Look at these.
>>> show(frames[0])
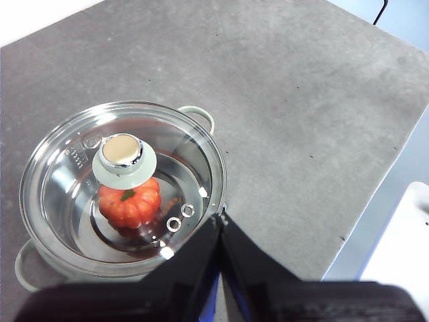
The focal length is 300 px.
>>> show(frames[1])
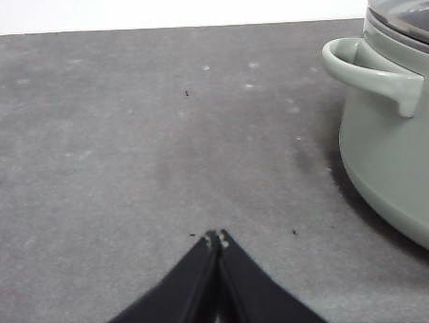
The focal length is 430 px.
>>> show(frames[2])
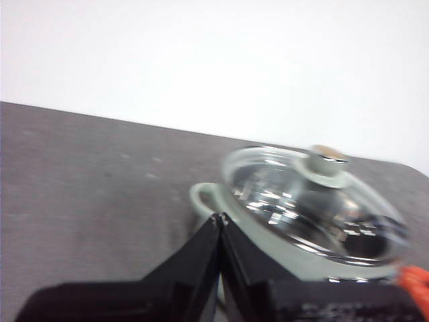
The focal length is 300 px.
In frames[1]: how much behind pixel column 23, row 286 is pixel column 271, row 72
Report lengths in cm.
29.5
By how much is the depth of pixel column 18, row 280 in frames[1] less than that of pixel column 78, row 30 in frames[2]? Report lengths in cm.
40.0
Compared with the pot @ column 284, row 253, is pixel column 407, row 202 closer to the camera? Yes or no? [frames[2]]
No
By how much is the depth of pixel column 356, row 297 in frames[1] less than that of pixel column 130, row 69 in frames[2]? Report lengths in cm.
48.7
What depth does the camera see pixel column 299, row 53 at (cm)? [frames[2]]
84.4
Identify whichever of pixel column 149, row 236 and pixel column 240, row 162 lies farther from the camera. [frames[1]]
pixel column 240, row 162
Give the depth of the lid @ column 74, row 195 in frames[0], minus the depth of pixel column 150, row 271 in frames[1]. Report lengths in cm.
13.8
